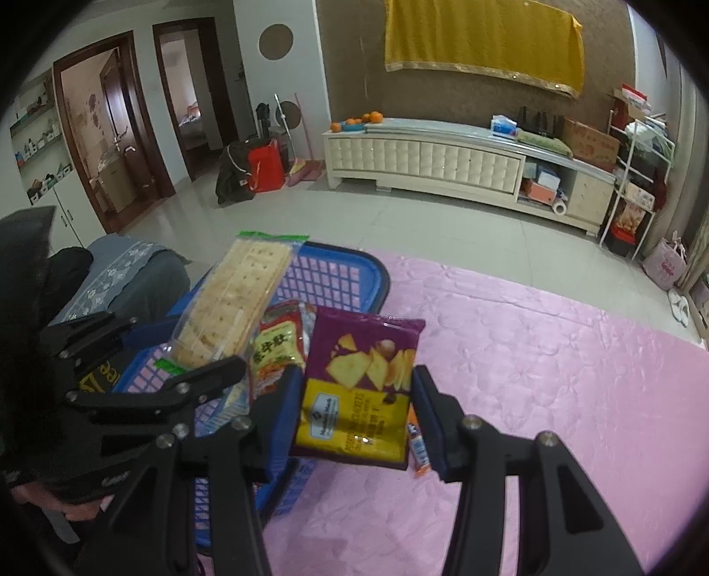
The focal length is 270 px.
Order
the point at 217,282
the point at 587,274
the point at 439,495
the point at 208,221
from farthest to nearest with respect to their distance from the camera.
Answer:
1. the point at 208,221
2. the point at 587,274
3. the point at 439,495
4. the point at 217,282

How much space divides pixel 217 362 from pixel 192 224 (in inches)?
71.27

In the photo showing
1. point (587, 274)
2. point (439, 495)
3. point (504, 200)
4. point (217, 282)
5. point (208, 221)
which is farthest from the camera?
point (208, 221)

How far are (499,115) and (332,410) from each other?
5.432 feet

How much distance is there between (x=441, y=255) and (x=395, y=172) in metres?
0.599

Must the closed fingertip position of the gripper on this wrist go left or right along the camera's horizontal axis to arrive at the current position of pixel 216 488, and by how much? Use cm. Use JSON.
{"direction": "left", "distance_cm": 3.5}

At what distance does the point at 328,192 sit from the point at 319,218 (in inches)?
11.63

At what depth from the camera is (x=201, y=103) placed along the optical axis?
2.220 metres

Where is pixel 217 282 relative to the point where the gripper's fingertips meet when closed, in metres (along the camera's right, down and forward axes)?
(-0.095, -0.049, 0.038)

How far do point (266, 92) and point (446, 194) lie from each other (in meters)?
1.423

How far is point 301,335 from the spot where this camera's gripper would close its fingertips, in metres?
0.124

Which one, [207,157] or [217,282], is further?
[207,157]

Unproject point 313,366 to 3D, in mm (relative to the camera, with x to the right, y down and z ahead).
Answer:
(-18, 28, 112)

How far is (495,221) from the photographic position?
119.4 centimetres

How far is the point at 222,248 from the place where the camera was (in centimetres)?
126.6

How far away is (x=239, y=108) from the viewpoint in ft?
7.354

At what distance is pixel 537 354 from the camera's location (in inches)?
10.79

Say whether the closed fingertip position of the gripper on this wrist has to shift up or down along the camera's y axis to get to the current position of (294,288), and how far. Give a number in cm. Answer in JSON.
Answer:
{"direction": "up", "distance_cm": 5.0}

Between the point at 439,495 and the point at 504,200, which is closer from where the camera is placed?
the point at 439,495

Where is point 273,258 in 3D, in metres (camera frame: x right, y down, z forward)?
(-0.056, -0.029, 0.175)

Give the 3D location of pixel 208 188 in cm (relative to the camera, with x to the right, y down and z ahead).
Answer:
(-126.8, -96.2, 193.3)

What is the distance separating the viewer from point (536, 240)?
1.081m

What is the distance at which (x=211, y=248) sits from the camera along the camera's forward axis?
1.285 metres

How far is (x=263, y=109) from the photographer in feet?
4.693

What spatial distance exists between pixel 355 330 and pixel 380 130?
4.567 ft

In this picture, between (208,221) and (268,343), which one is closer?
(268,343)

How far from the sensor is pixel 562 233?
1108mm
